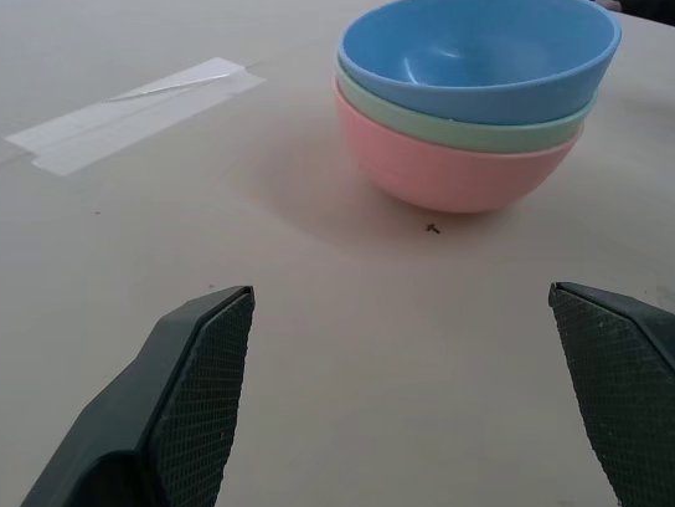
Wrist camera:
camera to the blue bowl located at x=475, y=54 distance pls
Estimated at 11.8 in.
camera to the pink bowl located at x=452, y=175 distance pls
Estimated at 9.0 in.
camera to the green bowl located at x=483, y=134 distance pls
Estimated at 8.2 in.
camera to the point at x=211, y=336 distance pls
Estimated at 3.1 in.
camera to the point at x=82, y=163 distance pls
Estimated at 12.0 in.
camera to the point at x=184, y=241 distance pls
Estimated at 10.0 in.
